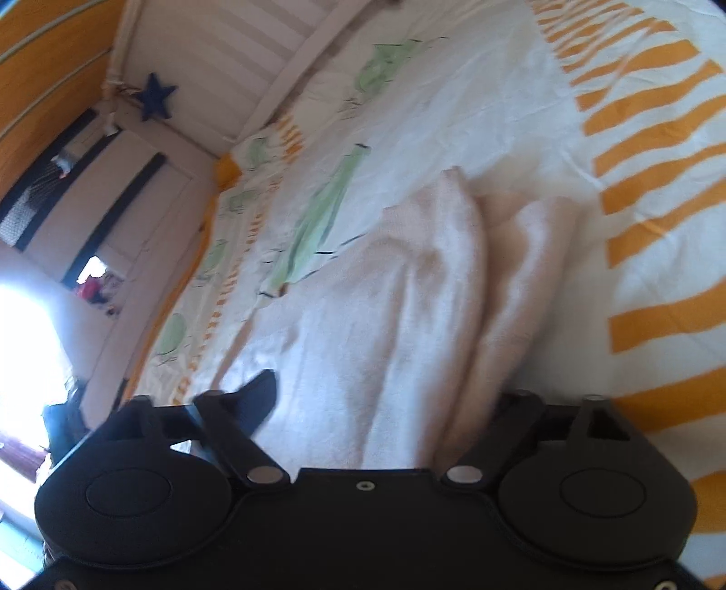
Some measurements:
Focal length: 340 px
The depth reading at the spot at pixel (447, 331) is 13.3 cm.
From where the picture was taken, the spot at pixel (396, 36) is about 69.8 cm away.
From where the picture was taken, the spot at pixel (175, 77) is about 103.6 cm away.
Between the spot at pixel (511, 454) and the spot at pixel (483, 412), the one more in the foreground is the spot at pixel (511, 454).
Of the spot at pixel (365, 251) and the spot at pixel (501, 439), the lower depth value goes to the spot at pixel (501, 439).
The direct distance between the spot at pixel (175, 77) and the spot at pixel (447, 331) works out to 155.8 cm.
